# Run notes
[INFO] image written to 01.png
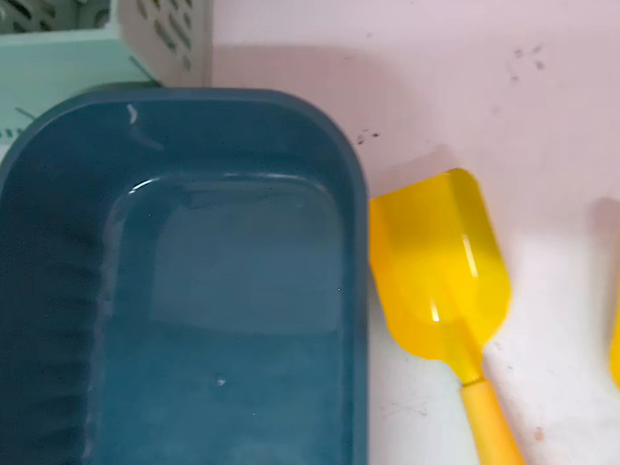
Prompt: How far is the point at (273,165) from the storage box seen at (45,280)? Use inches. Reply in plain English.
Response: Taking depth into account, the point at (273,165) and the storage box seen at (45,280) are 5.2 inches apart.

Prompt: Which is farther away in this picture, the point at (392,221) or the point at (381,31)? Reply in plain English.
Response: Comparing how far the point at (392,221) and the point at (381,31) are from the camera, the farther is the point at (381,31).

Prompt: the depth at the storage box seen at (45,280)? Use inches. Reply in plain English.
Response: The camera sees the storage box seen at (45,280) at a depth of 10.2 inches.

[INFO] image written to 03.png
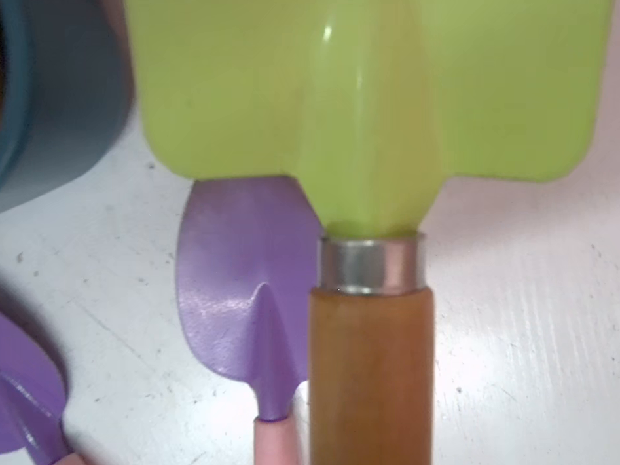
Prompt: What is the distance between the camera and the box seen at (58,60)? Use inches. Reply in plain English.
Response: The distance between the lens and the box seen at (58,60) is 6.0 inches.

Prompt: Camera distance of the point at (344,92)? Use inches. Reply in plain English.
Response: The distance from the camera to the point at (344,92) is 2.9 inches.

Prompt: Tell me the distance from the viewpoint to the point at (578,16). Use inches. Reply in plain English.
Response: The point at (578,16) has a depth from the camera of 2.9 inches.

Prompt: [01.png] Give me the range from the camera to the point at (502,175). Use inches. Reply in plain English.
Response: The distance from the camera to the point at (502,175) is 9.5 inches.

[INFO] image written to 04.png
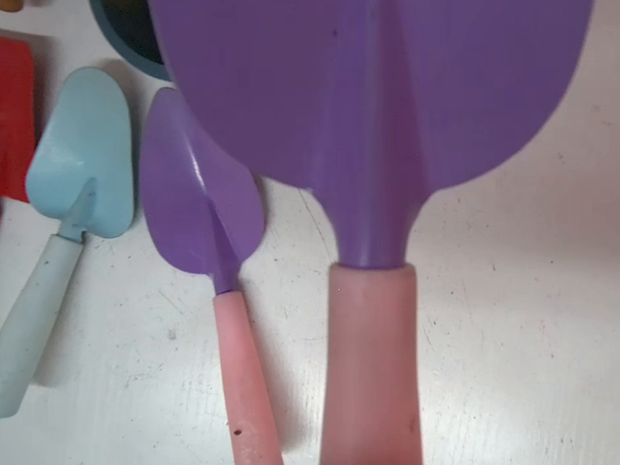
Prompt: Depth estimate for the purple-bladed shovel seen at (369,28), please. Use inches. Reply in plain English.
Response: The depth of the purple-bladed shovel seen at (369,28) is 3.3 inches.

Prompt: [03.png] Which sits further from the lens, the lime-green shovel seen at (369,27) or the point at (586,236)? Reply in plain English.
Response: Of the point at (586,236) and the lime-green shovel seen at (369,27), the camera is farther from the point at (586,236).

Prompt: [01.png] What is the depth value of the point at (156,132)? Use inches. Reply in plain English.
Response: The point at (156,132) appears at a camera distance of 9.8 inches.

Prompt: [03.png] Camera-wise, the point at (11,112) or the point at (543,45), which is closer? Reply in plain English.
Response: From the camera's viewpoint, the closer of the point at (11,112) and the point at (543,45) is the point at (543,45).

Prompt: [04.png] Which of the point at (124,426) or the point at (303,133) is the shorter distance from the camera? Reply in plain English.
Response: Of the point at (124,426) and the point at (303,133), nearest the camera position is the point at (303,133).

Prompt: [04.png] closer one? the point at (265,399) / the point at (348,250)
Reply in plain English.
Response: Of the point at (265,399) and the point at (348,250), the camera is closer to the point at (348,250).

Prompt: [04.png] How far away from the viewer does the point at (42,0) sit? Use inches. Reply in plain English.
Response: The point at (42,0) sits 12.4 inches from the camera.

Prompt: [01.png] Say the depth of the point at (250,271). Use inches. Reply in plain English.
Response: The camera sees the point at (250,271) at a depth of 10.0 inches.

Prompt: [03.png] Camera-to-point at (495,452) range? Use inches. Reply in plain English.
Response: Measured from the camera, the point at (495,452) is 7.3 inches away.

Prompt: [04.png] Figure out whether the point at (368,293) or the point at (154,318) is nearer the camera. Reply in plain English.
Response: Comparing the point at (154,318) and the point at (368,293), the smaller distance from the camera belongs to the point at (368,293).

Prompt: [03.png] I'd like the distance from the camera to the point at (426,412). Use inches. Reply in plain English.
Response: From the lens, the point at (426,412) is about 2.7 inches away.

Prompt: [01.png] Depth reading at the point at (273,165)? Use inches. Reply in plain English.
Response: The z-distance from the camera to the point at (273,165) is 10.2 inches.

